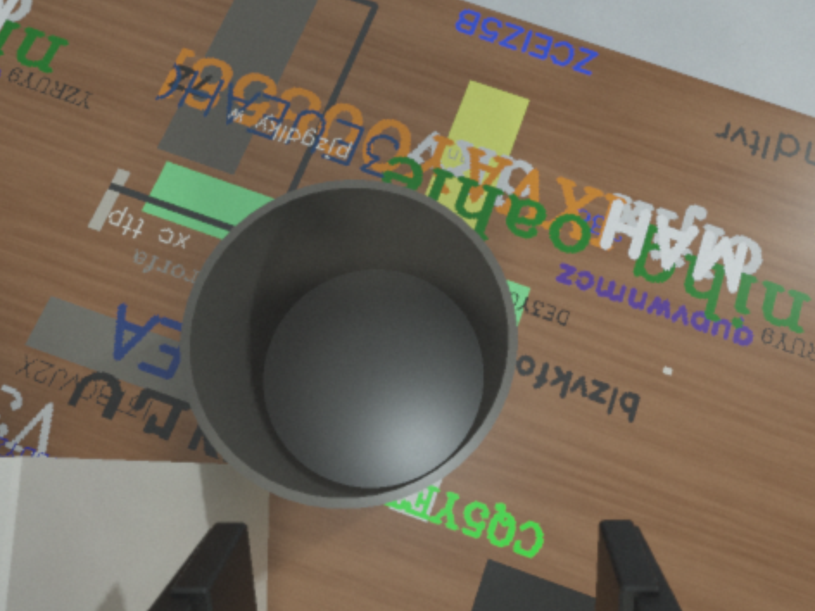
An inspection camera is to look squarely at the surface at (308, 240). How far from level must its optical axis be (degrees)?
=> 1 degree
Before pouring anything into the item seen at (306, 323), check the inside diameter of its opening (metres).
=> 0.087 m
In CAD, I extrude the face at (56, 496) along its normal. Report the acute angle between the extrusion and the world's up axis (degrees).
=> 90 degrees
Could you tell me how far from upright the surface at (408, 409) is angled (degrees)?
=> 90 degrees
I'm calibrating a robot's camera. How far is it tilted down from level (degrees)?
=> 76 degrees
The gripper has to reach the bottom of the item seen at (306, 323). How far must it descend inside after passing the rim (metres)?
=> 0.076 m
